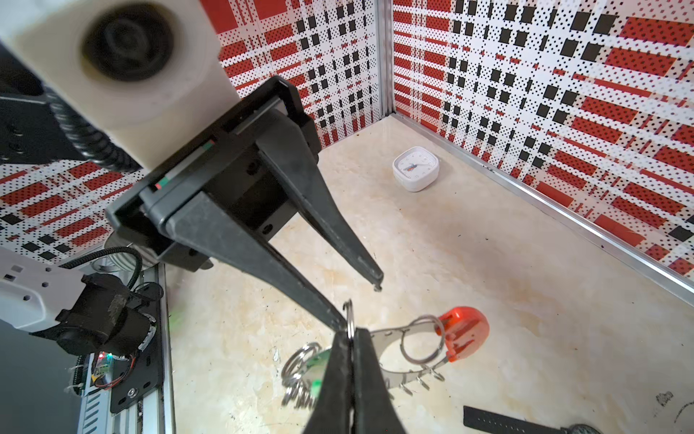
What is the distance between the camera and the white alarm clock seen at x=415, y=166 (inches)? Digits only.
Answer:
22
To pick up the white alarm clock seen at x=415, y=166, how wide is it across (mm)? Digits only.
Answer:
97
